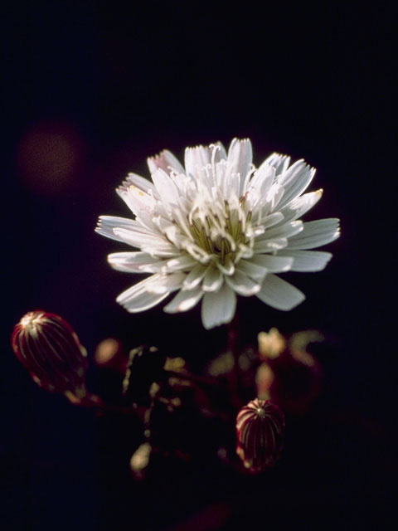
How far should the jaws open to grab the flower bud at (50,353)? In cm, please. A rough figure will do.

roughly 1 centimetre

Distance of the flower center from the lens? In cm, please. A rough figure will do.

roughly 11 centimetres

